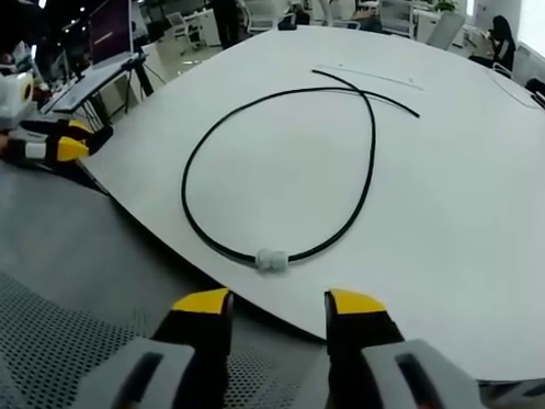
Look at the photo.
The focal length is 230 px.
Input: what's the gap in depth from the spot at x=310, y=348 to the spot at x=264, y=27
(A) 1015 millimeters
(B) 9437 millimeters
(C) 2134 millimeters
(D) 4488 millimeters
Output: (C)
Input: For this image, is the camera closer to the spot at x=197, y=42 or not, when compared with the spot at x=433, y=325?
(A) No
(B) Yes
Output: (A)
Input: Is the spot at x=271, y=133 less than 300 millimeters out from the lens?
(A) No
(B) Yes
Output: (A)
